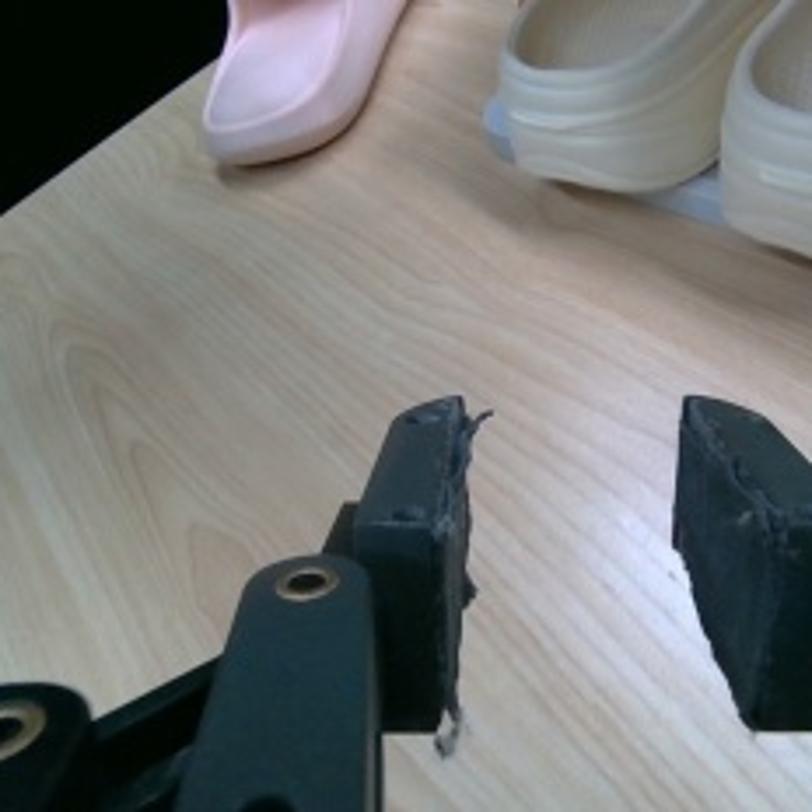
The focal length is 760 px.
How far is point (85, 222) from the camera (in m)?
0.425
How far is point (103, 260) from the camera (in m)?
0.394
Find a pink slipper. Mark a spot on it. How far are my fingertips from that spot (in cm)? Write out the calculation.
Where the fingertips would meet: pixel (573, 463), depth ≈ 11.2 cm
Pink slipper: pixel (306, 43), depth ≈ 39.9 cm
Forward = object depth - fingertip depth = 39.9 - 11.2 = 28.7 cm
Right of the fingertips ≈ -11.8 cm
Down from the fingertips ≈ -20.4 cm
Straight-line distance = √(forward² + right² + down²) = √(28.7² + (-11.8)² + (-20.4)²) = 37.1 cm
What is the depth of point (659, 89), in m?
0.243
